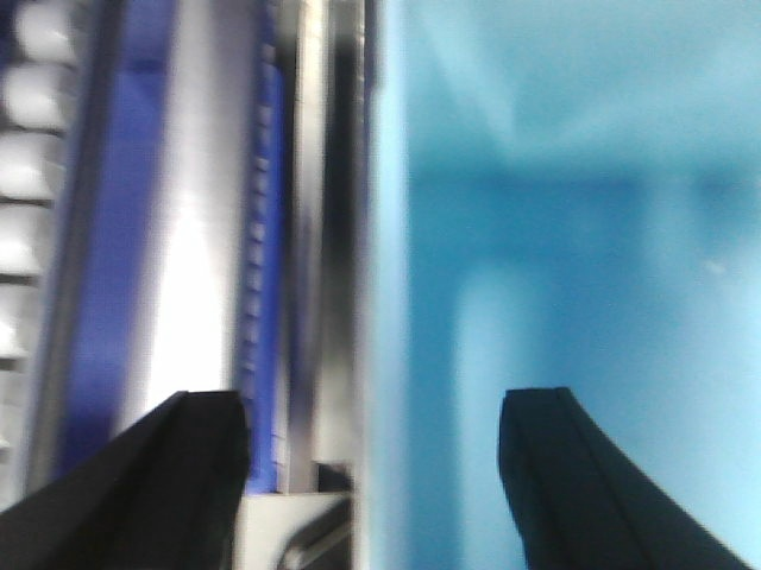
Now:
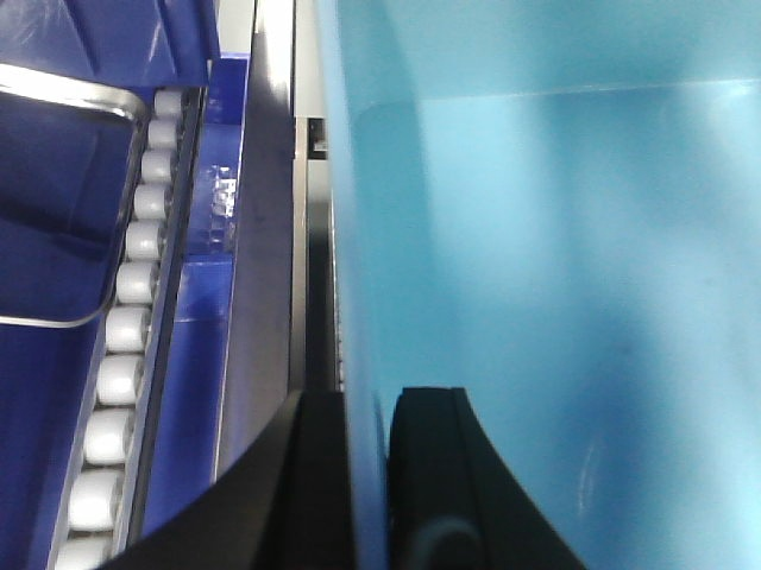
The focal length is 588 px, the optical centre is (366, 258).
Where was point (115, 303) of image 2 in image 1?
[3, 123]
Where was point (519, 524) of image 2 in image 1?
on the gripper
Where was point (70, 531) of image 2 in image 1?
out of view
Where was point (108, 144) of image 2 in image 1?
out of view
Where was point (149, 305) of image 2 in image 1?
[53, 127]
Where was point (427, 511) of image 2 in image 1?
on the gripper
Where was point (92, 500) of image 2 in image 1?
out of view
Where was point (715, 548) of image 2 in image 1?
out of view
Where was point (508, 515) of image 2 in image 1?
on the gripper
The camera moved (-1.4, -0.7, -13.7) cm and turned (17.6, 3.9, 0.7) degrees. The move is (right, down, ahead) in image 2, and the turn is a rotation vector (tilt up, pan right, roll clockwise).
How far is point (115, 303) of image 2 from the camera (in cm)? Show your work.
Same point in image 1: (3, 123)
Lens distortion: small
Without the rotation = (3, 123) rotated by (-17.6, -3.9, -0.7) degrees = (-47, 309)
Disparity in x = -47 - 115 = -162 px
Pixels from centre = -47 - 366 = -413 px
Depth = (focal length * move right - pixels from centre * move ahead) / disparity = (588 * (-1.4) - (-413) * (-13.7)) / (-162) = (-823.2 - 5658.1) / (-162) = -6481.3 / (-162) = 40.0 cm
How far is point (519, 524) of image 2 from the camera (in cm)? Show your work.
Same point in image 1: it moves with the camera, so can't triangulate
Depth by eye ≈ 7.6 cm
